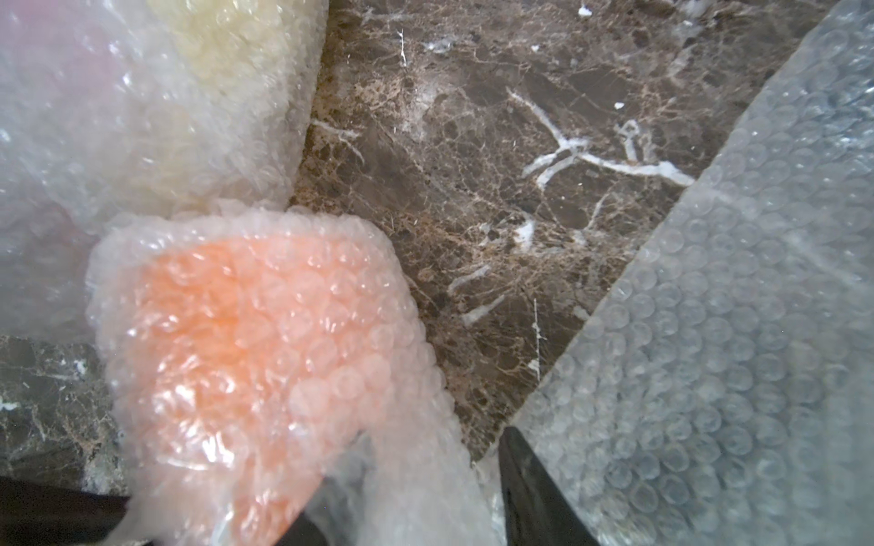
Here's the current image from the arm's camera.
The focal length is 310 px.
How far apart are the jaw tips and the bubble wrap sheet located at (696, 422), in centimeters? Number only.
10.6

